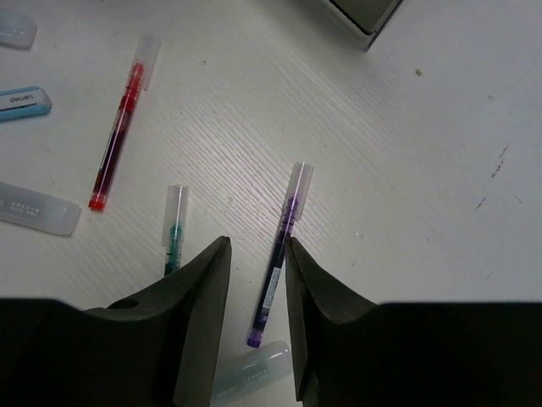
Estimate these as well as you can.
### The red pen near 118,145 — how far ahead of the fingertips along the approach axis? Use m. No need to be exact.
Along where the gripper points, the separation between its tips and the red pen near 118,145 is 0.10 m.

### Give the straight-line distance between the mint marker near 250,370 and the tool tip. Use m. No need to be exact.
The separation between the fingertips and the mint marker near 250,370 measures 0.13 m.

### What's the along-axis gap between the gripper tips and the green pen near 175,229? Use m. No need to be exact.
The approach depth from the fingertips to the green pen near 175,229 is about 0.06 m.

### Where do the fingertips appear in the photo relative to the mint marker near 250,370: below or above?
The fingertips appear above the mint marker near 250,370 in the photo.

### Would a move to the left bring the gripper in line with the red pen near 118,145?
Yes.

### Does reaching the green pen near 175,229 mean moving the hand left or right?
To center on the green pen near 175,229, the arm must translate left.

